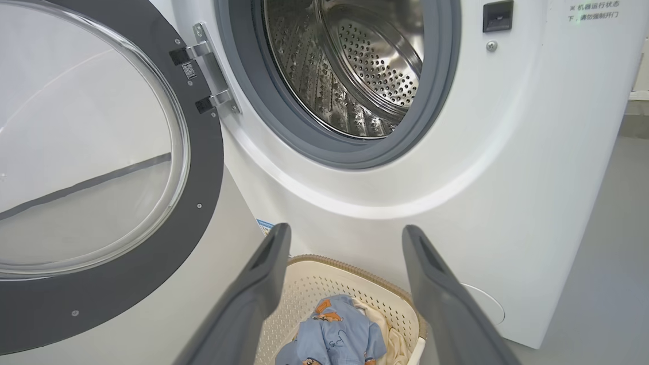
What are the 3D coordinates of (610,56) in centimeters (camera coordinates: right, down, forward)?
(18.8, -8.3, 16.8)

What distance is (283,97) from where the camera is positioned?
460 millimetres

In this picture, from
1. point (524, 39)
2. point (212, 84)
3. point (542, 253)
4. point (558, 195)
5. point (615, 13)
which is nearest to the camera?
point (615, 13)

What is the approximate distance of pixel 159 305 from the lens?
67.9cm

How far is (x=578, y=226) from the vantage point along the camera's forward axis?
0.790ft

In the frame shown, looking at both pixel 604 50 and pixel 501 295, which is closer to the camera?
pixel 604 50

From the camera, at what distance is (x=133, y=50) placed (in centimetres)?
35.7

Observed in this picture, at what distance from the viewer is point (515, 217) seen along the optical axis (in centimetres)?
27.4

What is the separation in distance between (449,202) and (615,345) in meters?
0.349

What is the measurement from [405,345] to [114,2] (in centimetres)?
59.2

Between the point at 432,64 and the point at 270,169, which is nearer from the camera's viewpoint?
the point at 432,64

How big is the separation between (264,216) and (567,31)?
0.559m

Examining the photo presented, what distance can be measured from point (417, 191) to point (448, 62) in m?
0.160

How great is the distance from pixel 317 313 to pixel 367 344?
102 millimetres

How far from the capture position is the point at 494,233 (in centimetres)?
30.1

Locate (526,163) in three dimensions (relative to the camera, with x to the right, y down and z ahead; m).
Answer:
(0.179, -0.017, 0.239)

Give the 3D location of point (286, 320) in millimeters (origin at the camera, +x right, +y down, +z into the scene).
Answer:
(-68, 250, 509)

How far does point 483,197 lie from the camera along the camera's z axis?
284mm

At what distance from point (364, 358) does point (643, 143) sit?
92.0 centimetres

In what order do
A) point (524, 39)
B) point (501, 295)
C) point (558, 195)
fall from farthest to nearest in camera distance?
point (501, 295), point (558, 195), point (524, 39)

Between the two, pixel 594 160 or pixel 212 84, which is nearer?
pixel 594 160

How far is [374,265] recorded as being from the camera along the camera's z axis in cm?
48.4

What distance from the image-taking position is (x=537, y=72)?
20.0cm
